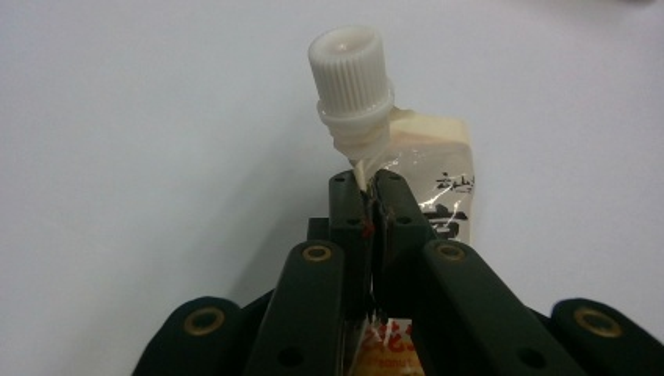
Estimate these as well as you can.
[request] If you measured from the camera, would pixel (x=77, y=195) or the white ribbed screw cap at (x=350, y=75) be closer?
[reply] The white ribbed screw cap at (x=350, y=75).
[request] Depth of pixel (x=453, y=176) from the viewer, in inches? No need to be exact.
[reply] 5in.
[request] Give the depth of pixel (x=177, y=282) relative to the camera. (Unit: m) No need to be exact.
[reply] 0.15m.
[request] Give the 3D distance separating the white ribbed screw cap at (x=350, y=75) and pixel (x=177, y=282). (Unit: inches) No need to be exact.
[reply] 5in.
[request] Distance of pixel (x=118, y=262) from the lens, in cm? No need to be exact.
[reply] 15cm.
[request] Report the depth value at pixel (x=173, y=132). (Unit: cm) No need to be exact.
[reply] 17cm.
